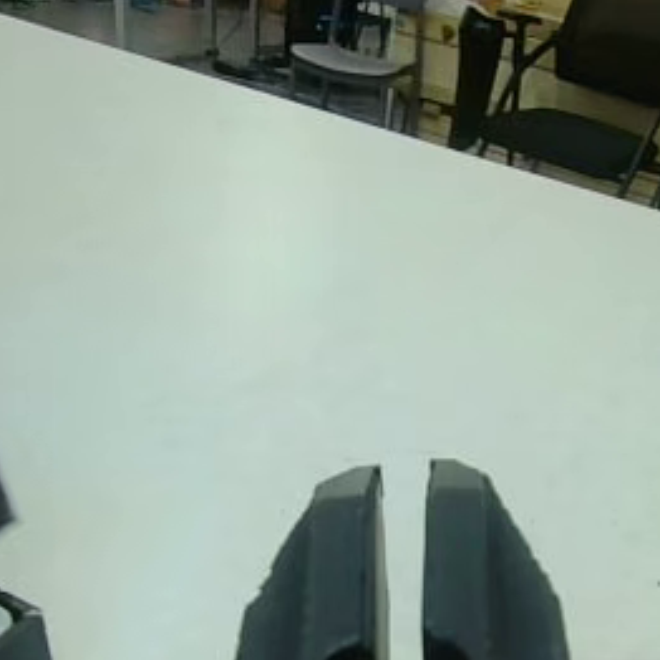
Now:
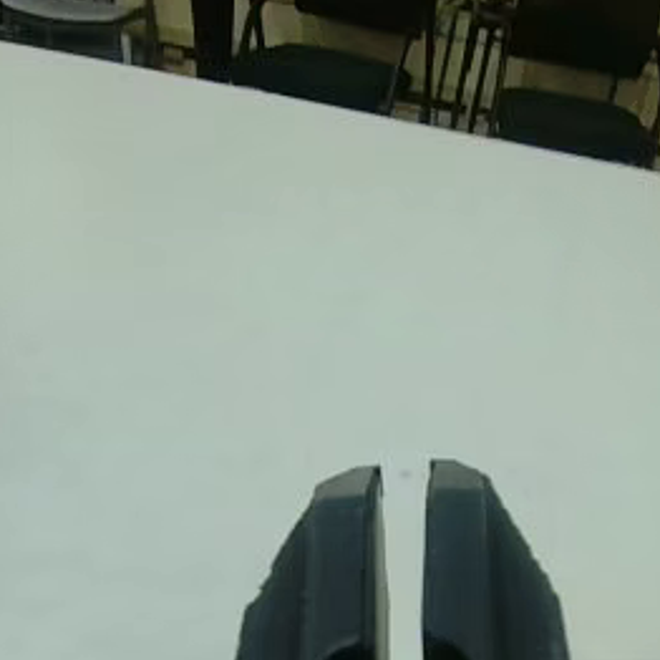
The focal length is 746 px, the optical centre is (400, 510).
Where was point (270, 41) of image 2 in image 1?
[525, 104]
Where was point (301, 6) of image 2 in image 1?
[561, 74]
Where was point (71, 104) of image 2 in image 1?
[370, 175]
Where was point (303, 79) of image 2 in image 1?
[549, 143]
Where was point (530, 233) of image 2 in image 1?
out of view
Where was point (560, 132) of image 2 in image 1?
out of view
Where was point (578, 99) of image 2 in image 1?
out of view
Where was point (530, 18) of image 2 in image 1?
out of view
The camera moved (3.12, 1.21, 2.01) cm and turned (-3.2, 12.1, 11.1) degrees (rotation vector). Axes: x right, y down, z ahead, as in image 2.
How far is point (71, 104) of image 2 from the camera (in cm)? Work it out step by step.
In image 1: (370, 175)
Lens distortion: small
Corrected for the turn = (370, 175) rotated by (3.2, -12.1, -11.1) degrees = (132, 137)
Shift in x = 132 - 71 = 61 px
Pixels from centre = 132 - 400 = -268 px
Depth = (focal length × move right - pixels from centre × move ahead) / shift = (746 × 3.12 - (-268) × 2.01) / 61 = (2327.52 - (-538.68)) / 61 = 2866.2 / 61 = 47.0 cm
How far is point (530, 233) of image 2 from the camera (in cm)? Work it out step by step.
In image 1: out of view, so can't triangulate
Depth by eye ≈ 40.8 cm
